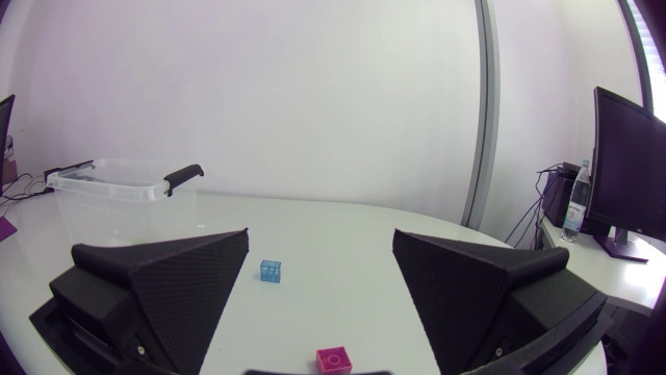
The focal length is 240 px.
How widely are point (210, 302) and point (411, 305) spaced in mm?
341

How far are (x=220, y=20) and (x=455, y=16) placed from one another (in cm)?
90.6

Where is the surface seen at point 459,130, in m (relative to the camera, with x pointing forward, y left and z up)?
(0.810, -0.533, 0.176)

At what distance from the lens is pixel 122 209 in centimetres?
22.4

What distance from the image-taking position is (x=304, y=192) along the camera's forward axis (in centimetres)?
80.4

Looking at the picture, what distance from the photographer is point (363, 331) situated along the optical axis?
0.862ft

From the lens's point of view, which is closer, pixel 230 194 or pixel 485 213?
pixel 230 194

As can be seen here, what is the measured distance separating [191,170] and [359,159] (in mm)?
577

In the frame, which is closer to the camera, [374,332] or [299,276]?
[374,332]

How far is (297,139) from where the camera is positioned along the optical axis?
76.0cm

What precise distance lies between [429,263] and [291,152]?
2.356 ft

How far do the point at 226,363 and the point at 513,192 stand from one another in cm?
134.0

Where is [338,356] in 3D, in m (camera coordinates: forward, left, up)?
(0.208, -0.017, -0.202)

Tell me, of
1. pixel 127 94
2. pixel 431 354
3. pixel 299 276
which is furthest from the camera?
pixel 127 94

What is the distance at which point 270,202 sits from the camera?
0.736 m

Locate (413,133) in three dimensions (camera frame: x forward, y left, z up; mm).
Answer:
(795, -321, 149)

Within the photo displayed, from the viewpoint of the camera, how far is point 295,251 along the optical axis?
18.26 inches

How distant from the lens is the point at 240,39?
65.8 cm

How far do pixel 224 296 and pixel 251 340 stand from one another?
0.228 m

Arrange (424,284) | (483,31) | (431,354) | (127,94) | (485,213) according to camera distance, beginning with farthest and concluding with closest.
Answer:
(485,213) → (127,94) → (483,31) → (431,354) → (424,284)

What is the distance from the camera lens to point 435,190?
85.7 centimetres

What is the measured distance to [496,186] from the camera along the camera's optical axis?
0.920m

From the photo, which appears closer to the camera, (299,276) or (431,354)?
(431,354)
